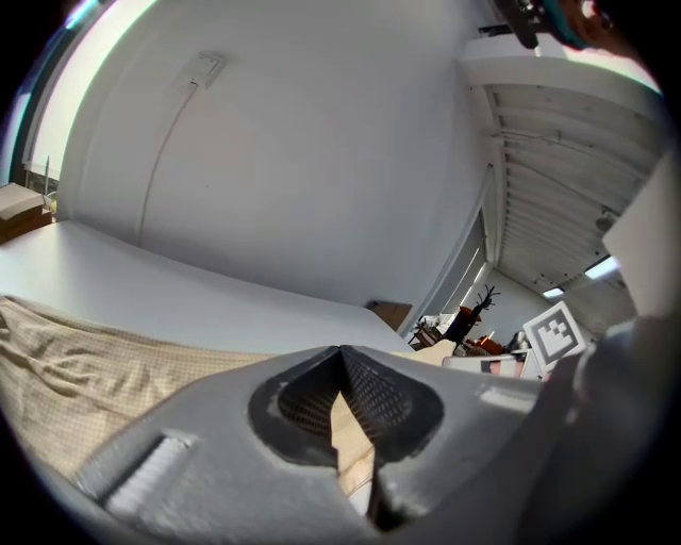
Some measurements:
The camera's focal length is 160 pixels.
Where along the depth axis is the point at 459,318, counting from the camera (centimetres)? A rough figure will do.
267
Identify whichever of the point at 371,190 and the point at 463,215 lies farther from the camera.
point at 463,215
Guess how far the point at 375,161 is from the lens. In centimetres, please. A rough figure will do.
55
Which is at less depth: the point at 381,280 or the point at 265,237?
point at 265,237
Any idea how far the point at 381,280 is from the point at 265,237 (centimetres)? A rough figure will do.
66
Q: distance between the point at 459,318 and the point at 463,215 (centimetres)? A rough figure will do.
242
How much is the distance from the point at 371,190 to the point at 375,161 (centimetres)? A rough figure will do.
12
